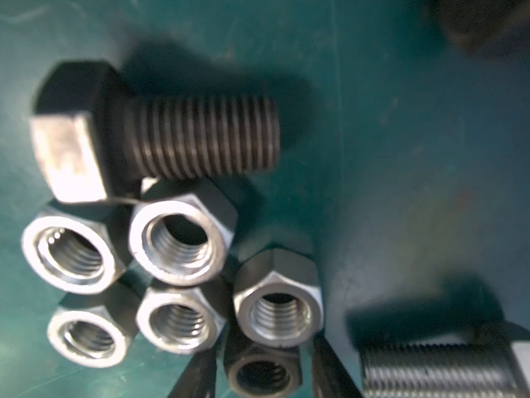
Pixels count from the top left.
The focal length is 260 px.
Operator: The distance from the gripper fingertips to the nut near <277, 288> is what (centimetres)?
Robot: Approximately 4 cm.
